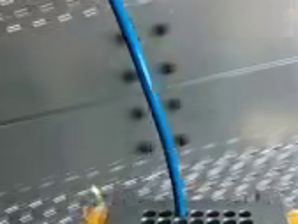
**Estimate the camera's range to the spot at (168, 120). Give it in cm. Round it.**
44 centimetres.

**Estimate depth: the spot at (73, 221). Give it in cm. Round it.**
45 centimetres.

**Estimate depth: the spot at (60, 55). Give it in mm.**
427 millimetres.

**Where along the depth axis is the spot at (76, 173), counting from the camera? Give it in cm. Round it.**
44 centimetres.

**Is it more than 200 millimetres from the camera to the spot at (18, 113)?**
Yes.

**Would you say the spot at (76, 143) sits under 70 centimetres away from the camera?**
Yes.

